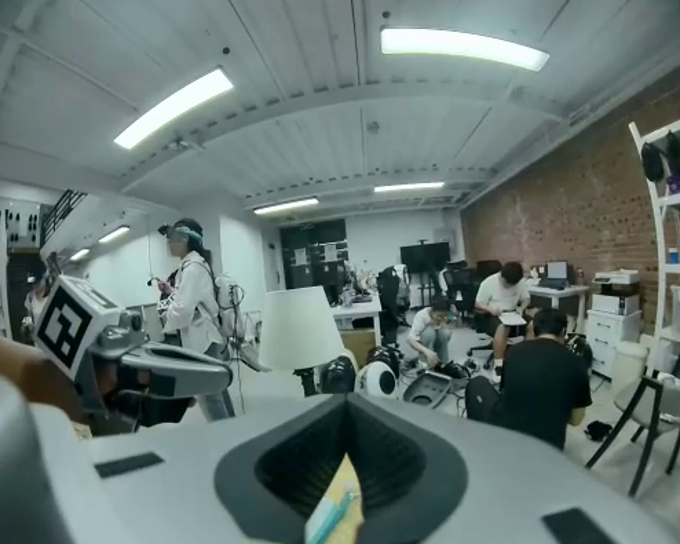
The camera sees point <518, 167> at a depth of 258.3 cm.
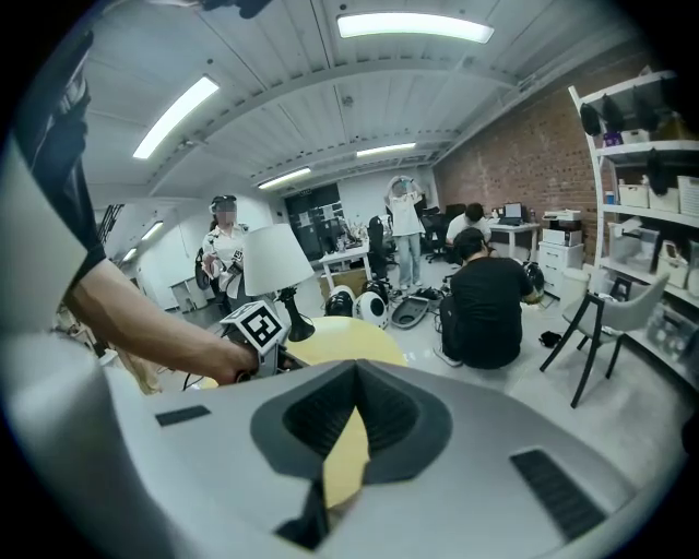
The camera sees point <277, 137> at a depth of 216.9 cm.
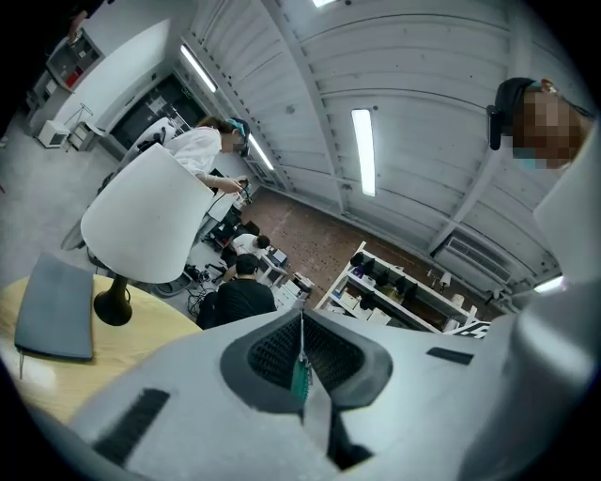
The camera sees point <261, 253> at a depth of 254.9 cm.
